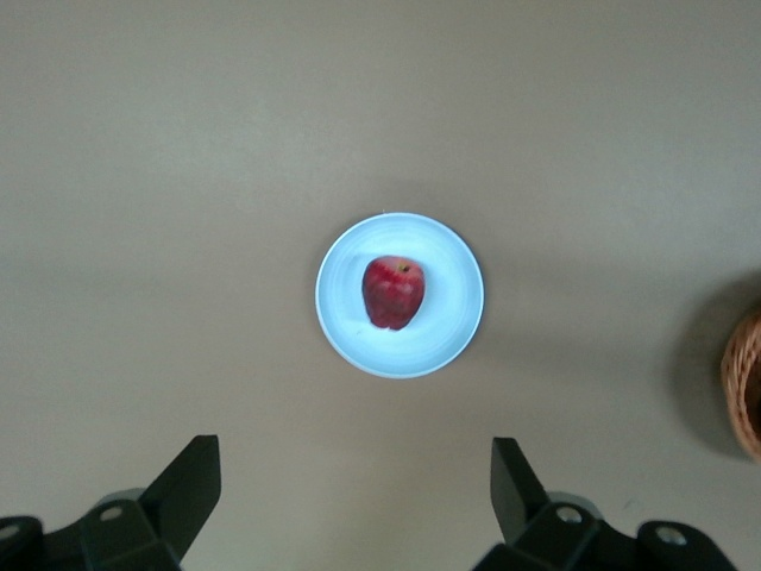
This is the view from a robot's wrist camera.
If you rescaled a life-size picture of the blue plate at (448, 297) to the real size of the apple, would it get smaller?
Yes.
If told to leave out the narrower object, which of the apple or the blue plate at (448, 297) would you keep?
The blue plate.
